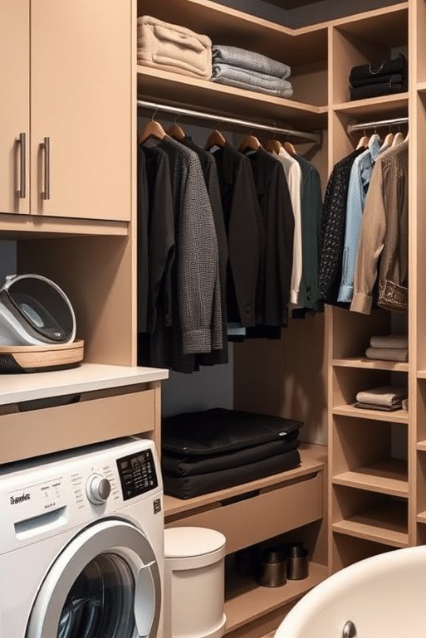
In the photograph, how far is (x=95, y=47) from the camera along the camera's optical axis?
2458 millimetres

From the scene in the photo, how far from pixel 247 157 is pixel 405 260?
735 mm

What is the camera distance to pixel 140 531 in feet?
7.34

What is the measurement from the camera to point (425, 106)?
3171mm

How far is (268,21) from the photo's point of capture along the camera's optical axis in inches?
135

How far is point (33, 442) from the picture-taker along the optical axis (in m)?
2.07

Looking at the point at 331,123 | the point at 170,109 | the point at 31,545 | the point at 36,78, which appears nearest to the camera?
the point at 31,545

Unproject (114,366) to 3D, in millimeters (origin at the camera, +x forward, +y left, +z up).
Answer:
(2577, 301, -144)

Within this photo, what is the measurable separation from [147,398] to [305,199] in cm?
130

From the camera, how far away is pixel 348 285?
3275mm

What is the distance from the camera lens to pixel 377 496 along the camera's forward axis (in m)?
3.74

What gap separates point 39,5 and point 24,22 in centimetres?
8

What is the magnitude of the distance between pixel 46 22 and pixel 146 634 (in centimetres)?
167

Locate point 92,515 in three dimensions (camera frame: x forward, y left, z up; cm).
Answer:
(209, 30, -49)

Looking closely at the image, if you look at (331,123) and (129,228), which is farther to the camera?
(331,123)

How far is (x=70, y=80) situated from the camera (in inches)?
93.3

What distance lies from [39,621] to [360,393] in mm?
1871

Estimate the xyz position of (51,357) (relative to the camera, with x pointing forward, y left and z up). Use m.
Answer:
(2.37, 0.45, -0.11)

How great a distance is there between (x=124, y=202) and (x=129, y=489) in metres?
0.87

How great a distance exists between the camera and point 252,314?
311 centimetres

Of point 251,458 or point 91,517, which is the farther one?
point 251,458

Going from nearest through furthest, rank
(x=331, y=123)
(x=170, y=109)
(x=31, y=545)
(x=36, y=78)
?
(x=31, y=545), (x=36, y=78), (x=170, y=109), (x=331, y=123)

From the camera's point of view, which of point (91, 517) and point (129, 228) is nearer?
point (91, 517)
